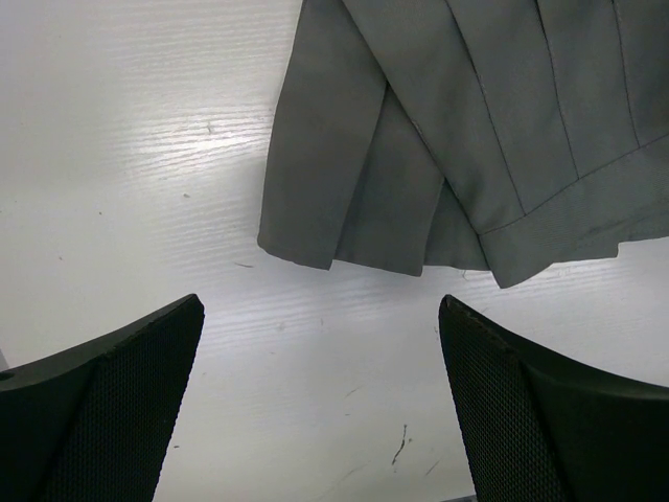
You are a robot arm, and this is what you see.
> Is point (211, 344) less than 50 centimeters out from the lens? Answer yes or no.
Yes.
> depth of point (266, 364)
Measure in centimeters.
Roughly 29.8 centimeters.
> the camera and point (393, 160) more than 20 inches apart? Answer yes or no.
No.
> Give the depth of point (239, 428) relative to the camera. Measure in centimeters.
Roughly 31.2 centimeters.
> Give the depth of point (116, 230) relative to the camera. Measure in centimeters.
Roughly 26.0 centimeters.
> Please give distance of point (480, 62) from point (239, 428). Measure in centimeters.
Roughly 29.6 centimeters.
